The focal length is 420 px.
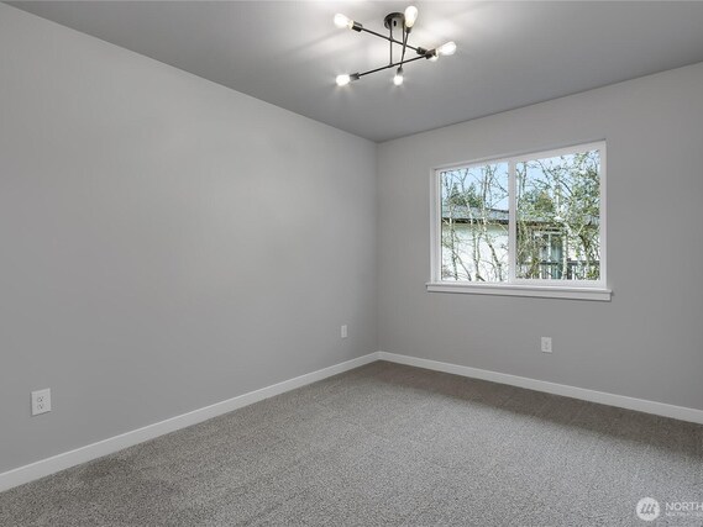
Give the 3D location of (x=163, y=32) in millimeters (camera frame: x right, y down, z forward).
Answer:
(-1022, -1258, 2289)

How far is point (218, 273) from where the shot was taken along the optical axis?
298cm

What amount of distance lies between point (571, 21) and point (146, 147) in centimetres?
249

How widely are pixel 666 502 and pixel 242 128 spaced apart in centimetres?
330

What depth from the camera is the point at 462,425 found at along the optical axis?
2733mm

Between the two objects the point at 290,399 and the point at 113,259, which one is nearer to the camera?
the point at 113,259

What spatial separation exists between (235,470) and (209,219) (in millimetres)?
1617

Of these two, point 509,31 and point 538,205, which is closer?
point 509,31

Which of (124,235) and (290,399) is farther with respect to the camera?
(290,399)

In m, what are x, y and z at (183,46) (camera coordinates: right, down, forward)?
(-0.97, -1.26, 2.43)

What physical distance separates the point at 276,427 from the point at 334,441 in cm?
44

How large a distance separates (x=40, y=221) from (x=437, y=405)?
272 cm

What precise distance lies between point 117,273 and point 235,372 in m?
1.11

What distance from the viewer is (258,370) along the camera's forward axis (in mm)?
3259

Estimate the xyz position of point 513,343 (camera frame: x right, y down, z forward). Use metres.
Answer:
(1.36, 0.67, 3.51)

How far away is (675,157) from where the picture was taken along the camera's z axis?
2.73 metres

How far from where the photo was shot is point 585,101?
308cm

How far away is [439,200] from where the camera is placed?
13.5 ft

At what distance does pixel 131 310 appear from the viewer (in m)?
2.51

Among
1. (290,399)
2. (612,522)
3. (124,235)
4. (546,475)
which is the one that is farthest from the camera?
(290,399)

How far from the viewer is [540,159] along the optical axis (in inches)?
136

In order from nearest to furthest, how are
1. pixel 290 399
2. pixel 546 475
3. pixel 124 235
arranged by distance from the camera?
pixel 546 475 → pixel 124 235 → pixel 290 399

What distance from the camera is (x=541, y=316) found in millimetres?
3346
